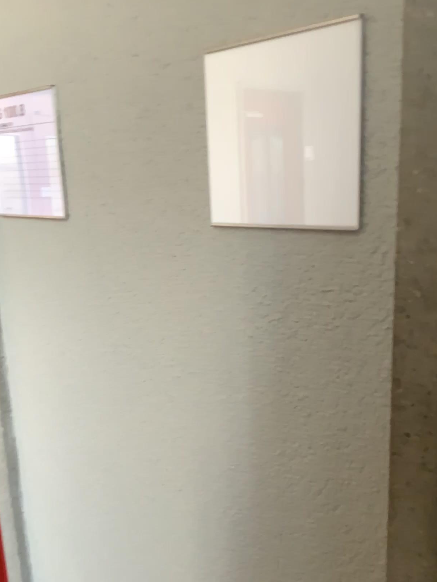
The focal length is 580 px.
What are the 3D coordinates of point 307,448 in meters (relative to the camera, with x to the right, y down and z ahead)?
(0.11, 0.20, 0.73)

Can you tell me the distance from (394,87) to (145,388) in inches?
23.0

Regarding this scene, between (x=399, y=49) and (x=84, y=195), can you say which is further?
(x=84, y=195)

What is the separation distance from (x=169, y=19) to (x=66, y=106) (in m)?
0.26

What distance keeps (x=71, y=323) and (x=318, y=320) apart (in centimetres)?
52

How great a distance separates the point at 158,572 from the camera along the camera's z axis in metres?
0.99

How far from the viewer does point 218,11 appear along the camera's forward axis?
2.28 feet

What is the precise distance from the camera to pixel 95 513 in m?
1.09

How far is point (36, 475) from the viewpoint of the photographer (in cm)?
123

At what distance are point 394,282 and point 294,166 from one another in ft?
0.60

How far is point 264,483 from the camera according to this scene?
0.79m

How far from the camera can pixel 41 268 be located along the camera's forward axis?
106cm

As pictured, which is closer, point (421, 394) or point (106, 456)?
point (421, 394)

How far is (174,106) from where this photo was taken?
769 millimetres

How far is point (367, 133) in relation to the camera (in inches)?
23.6

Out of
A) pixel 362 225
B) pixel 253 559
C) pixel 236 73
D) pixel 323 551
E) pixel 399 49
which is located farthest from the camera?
pixel 253 559

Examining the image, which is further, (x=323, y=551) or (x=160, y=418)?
(x=160, y=418)

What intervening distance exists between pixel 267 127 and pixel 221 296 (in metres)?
0.23

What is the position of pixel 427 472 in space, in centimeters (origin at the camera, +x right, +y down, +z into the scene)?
(21, 18, 58)

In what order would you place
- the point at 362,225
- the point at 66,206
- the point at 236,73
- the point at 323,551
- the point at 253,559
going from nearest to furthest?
the point at 362,225
the point at 236,73
the point at 323,551
the point at 253,559
the point at 66,206

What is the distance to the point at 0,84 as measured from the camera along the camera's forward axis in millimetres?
1038

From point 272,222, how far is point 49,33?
1.71 ft

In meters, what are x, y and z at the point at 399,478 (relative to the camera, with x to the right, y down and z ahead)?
(0.19, 0.20, 0.61)
